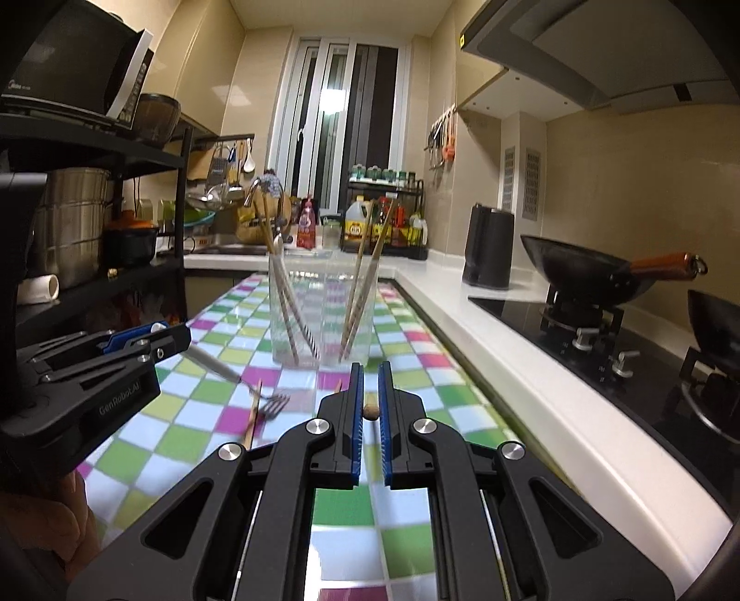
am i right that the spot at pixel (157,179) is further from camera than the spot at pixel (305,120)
No
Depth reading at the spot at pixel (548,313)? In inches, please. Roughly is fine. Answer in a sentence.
That's 21 inches.
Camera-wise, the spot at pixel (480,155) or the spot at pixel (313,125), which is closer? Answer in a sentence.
The spot at pixel (480,155) is closest.
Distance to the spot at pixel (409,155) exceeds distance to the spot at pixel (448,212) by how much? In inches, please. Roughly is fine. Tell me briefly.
Something like 14 inches.
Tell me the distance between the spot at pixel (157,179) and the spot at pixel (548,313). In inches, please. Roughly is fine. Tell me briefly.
Looks like 67 inches.
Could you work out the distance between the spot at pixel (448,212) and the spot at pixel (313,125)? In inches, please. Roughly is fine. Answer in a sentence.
It's about 40 inches.
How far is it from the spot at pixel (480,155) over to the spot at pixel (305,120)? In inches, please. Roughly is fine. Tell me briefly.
42 inches
